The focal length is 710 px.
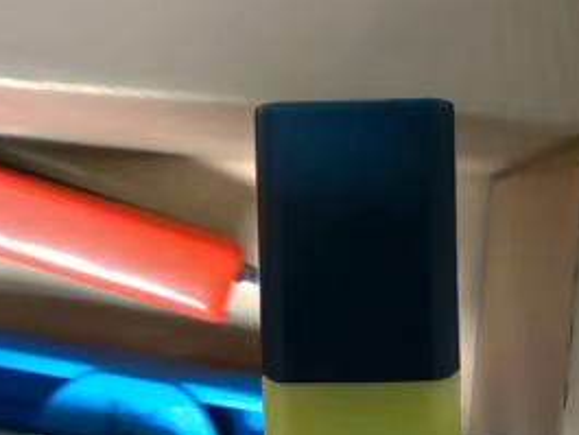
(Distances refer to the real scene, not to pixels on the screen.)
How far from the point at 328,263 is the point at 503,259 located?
116 millimetres

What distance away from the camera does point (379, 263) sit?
0.076 metres

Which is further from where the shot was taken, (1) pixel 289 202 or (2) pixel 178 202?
(2) pixel 178 202

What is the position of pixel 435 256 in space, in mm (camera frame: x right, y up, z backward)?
(16, -4, -76)

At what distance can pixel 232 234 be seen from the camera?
0.219 m

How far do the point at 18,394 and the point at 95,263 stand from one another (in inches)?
1.76

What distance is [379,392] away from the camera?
76mm

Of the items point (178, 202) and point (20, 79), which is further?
point (178, 202)

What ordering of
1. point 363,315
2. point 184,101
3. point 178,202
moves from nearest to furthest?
point 363,315 < point 184,101 < point 178,202

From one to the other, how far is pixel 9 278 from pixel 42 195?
0.050 meters

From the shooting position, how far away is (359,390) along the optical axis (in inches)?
3.02

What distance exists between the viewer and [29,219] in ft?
0.624

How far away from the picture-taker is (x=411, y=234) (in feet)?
0.248

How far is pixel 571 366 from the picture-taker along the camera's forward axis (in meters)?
0.110

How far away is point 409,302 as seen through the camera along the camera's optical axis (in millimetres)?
76

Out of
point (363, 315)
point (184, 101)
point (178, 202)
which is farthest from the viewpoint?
point (178, 202)

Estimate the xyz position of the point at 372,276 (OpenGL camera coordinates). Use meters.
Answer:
(0.009, -0.006, -0.076)

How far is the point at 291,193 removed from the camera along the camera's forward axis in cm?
7.7

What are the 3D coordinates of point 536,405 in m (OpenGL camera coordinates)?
(0.047, -0.036, -0.129)

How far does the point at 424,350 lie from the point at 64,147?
16.7 centimetres

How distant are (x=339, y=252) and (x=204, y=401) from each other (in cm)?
12.9

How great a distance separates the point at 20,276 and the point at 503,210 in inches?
5.77
